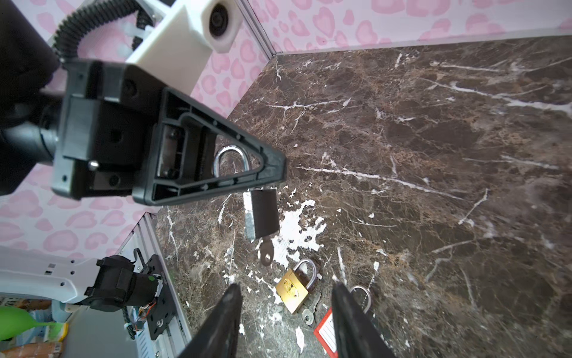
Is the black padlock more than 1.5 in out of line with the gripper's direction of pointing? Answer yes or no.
No.
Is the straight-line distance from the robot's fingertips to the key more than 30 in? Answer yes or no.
No.
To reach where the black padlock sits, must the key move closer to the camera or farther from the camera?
Closer.
